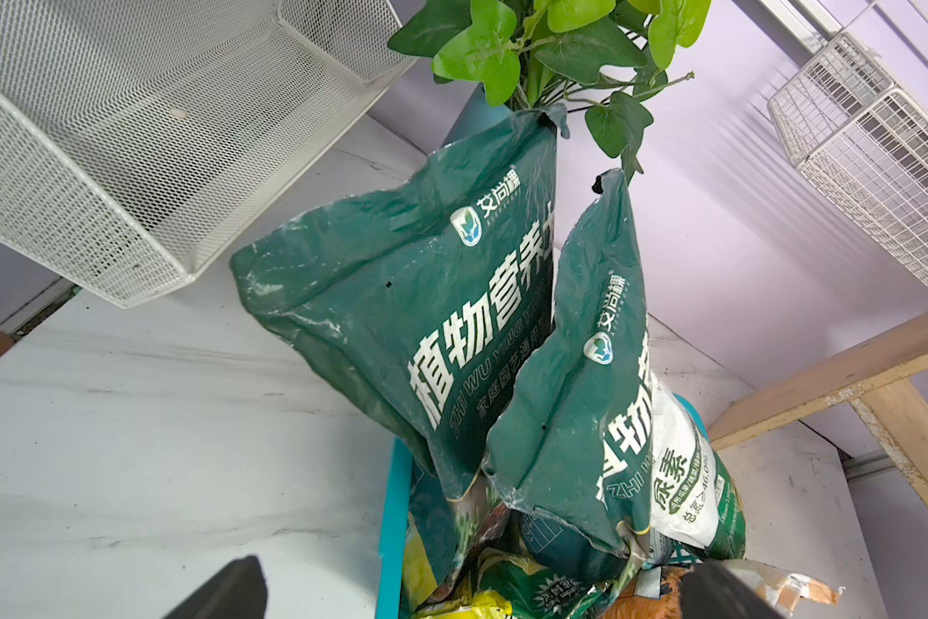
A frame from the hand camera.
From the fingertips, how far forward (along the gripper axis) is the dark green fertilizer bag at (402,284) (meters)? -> That'd be 0.101 m.
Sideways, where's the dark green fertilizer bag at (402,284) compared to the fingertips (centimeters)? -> That's 3.2 cm to the left.
